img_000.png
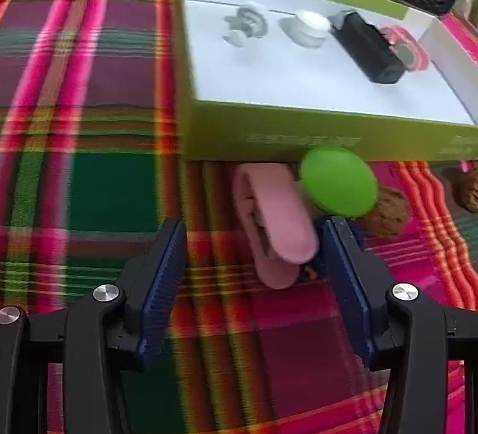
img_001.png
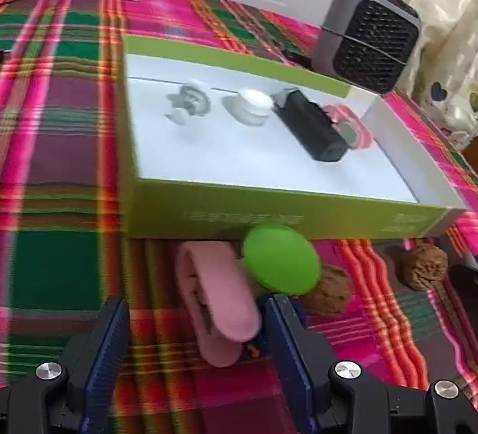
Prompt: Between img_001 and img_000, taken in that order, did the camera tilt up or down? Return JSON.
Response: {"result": "down"}

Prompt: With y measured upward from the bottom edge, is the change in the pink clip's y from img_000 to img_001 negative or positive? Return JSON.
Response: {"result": "negative"}

